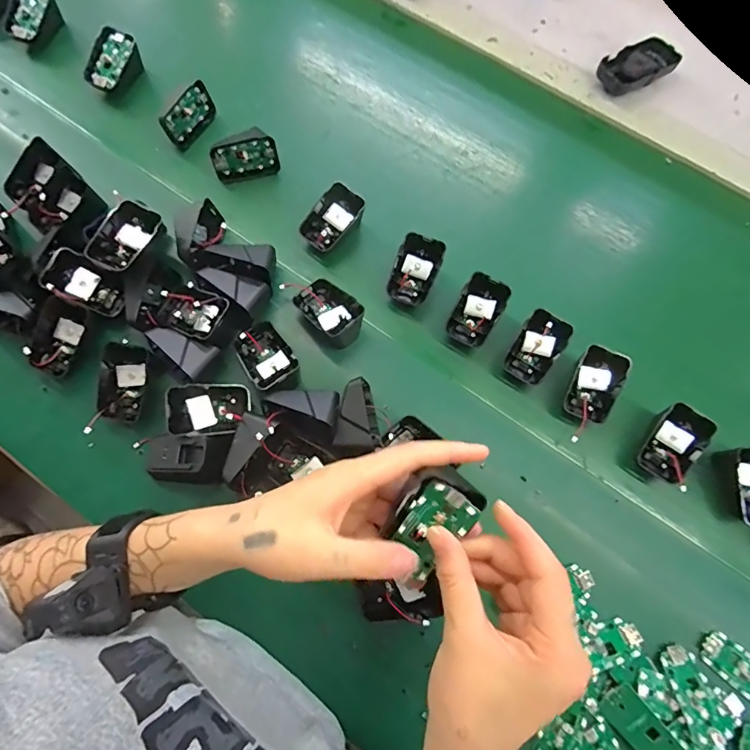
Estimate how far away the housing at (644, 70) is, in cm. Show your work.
Opposite edges: (601, 84), (674, 47)
Real size ≈ 10.2 cm
Size in the image = √((674 − 601)² + (84 − 47)²) = 82 px
Focal length ≈ 460 px
Distance from the camera = focal length × real size ÷ size in the image = 460 × 10.2 ÷ 82 = 57.2 cm
